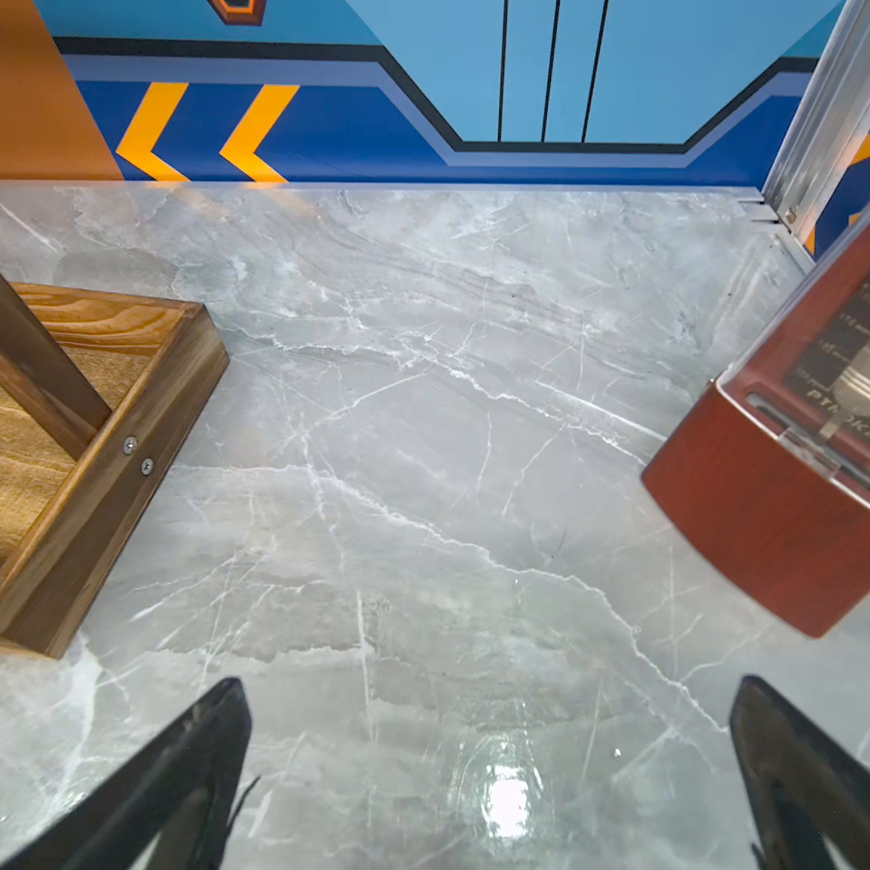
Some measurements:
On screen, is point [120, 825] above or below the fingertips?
Below.
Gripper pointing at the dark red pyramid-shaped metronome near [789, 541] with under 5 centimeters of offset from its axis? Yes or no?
No.
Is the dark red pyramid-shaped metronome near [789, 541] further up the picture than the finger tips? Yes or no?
Yes.
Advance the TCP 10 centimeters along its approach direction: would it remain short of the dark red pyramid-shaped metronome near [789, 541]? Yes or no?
No.
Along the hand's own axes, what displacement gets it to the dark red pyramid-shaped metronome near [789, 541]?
11.0 centimeters right, then 2.9 centimeters down, then 8.1 centimeters forward.
